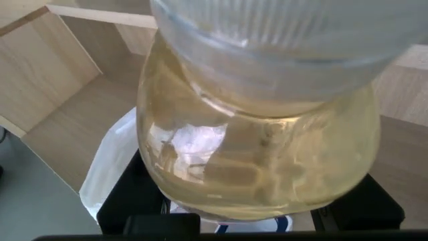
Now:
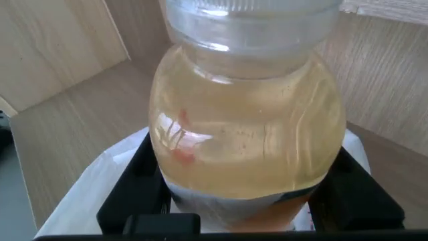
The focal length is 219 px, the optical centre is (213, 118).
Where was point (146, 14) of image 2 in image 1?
[107, 35]
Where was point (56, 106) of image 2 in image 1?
[55, 121]
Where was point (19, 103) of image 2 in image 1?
[25, 125]
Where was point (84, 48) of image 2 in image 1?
[65, 72]
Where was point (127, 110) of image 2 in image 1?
[112, 110]
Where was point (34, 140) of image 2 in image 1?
[49, 147]
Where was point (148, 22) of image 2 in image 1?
[109, 41]
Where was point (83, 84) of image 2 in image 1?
[70, 100]
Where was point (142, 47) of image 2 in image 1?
[109, 61]
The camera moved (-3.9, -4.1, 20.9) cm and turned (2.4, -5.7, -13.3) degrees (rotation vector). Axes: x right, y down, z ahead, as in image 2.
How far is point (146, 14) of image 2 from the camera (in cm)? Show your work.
Match in image 1: (107, 35)
Lens distortion: small
Corrected for the turn = (107, 35) rotated by (-2.4, 5.7, 13.3) degrees = (153, 30)
Shift in y = 30 - 14 = 16 px
Pixels from centre = 30 - 118 = -88 px
Depth = (focal length × move down - pixels from centre × move ahead) / shift = (219 × (-4.1) - (-88) × 20.9) / 16 = (-897.9 - (-1839.2)) / 16 = 941.3 / 16 = 58.8 cm
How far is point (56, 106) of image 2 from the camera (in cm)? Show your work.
Match in image 1: (55, 121)
Lens distortion: small
Corrected for the turn = (55, 121) rotated by (-2.4, 5.7, 13.3) degrees = (88, 98)
Shift in x = 88 - 56 = 32 px
Pixels from centre = 88 - 213 = -125 px
Depth = (focal length × move right - pixels from centre × move ahead) / shift = (219 × (-3.9) - (-125) × 20.9) / 32 = (-854.1 - (-2612.5)) / 32 = 1758.4 / 32 = 55.0 cm
